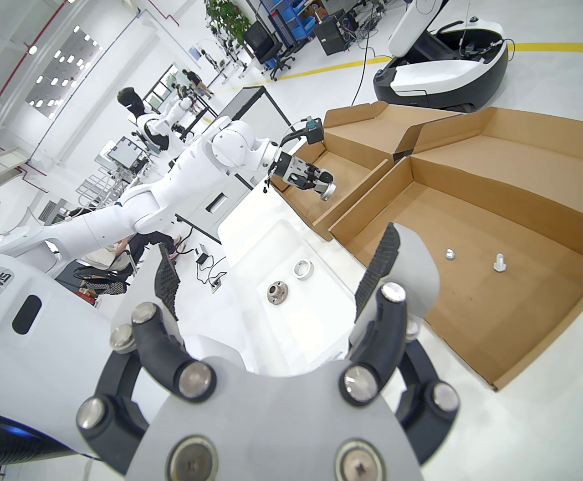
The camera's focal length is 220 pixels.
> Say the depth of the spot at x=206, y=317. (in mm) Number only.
1910
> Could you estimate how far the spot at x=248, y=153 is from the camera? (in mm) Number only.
470
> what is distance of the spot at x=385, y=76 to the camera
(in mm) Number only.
1412
